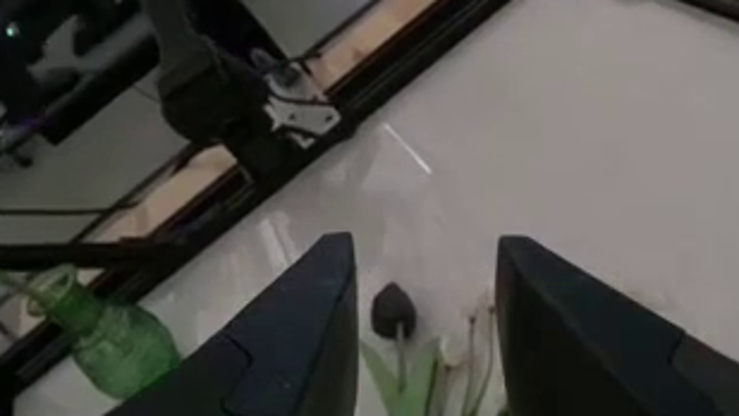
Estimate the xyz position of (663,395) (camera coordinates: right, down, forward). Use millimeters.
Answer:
(24, 15, 65)

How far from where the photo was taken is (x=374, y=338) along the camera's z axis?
1.911 feet

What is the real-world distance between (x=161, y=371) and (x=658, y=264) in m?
0.405

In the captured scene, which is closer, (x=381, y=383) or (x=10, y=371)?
(x=381, y=383)

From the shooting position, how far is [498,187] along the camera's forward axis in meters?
0.618

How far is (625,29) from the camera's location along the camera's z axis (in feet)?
2.157

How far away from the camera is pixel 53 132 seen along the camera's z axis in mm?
1200

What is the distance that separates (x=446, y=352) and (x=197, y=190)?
1.387 ft

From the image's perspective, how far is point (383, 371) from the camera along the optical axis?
0.549m

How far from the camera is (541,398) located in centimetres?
8.7

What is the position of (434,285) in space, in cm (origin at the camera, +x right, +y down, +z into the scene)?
(4.8, 5.6, 58.6)

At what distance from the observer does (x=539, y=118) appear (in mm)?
645

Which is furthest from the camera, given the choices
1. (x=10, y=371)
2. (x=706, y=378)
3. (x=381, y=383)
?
(x=10, y=371)

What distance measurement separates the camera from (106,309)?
0.640 metres

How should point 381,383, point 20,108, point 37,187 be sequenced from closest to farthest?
1. point 20,108
2. point 381,383
3. point 37,187

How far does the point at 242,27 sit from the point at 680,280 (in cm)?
93.5

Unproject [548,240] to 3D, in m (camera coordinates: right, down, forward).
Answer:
(0.126, 0.022, 0.555)

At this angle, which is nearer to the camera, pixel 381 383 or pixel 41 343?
pixel 381 383

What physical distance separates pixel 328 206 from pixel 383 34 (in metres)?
0.238

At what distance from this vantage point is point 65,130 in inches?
47.46

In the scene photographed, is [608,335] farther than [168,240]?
No

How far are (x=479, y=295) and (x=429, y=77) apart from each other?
0.958 feet

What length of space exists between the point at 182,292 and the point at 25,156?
350.5 cm
